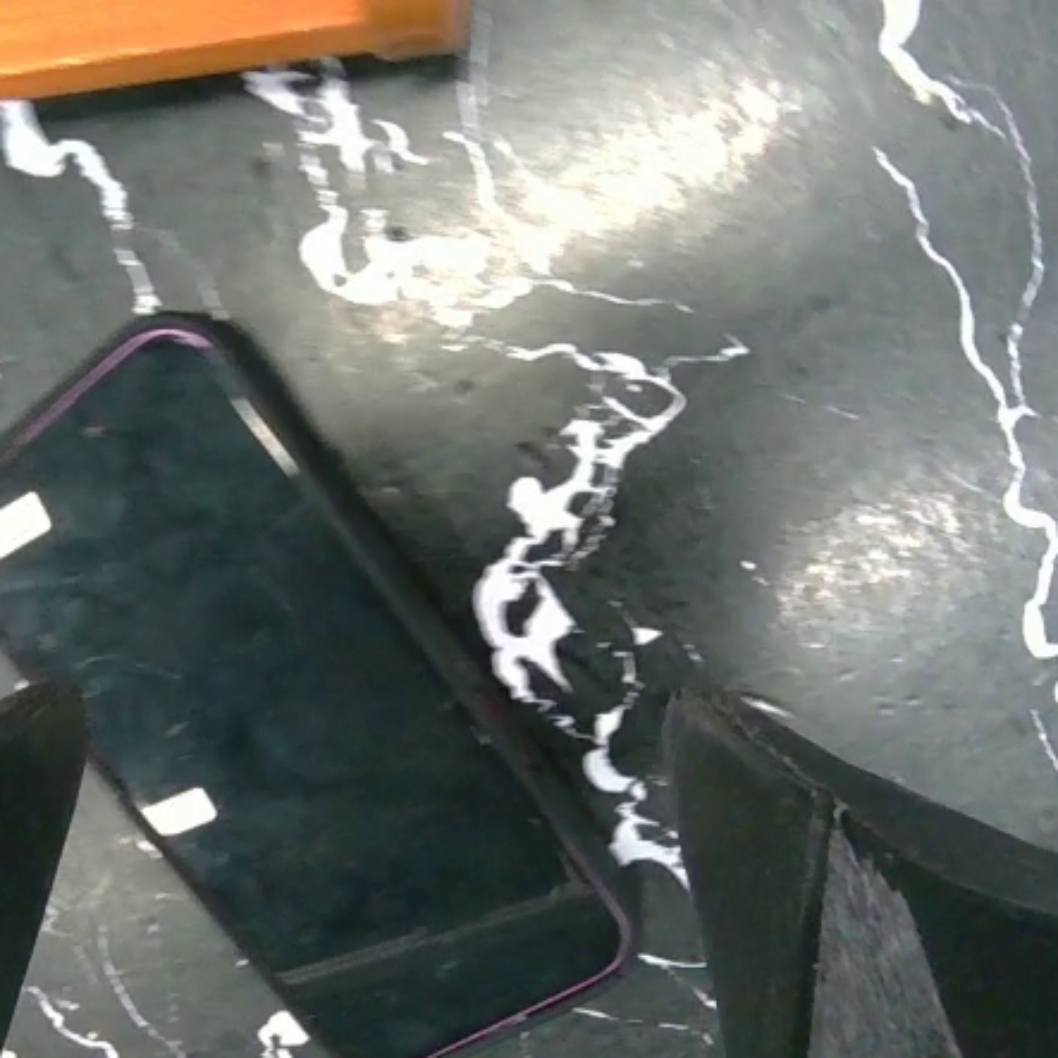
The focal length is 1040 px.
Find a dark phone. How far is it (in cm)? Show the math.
Location: (165, 550)
Edges: (52, 397), (527, 1017)
Span in pixels = √((527 − 52)² + (1017 − 397)²) = 781 px
Actual span ≈ 15.0 cm
Depth = focal length × actual span / span in pixels = 1040 × 15.0 / 781 = 20.0 cm
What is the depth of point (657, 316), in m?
0.18
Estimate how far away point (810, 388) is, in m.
0.17
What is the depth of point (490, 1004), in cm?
20.5
